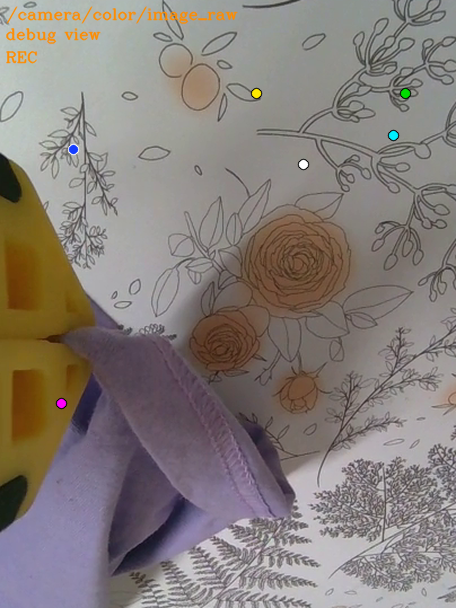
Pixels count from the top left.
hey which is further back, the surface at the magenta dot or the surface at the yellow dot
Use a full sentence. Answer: Given the surface at the magenta dot and the surface at the yellow dot, the farther one from the lens is the surface at the yellow dot.
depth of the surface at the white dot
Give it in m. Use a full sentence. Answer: The distance between the lens and the surface at the white dot is 0.145 m.
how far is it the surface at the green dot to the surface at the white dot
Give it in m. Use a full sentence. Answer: Measured in 3D, the distance from the surface at the green dot to the surface at the white dot is 0.037 m.
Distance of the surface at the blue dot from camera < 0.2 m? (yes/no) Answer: Yes
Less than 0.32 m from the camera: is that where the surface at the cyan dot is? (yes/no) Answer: Yes
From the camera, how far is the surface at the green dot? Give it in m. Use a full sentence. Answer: Looking through the camera, the surface at the green dot is about 0.137 m away.
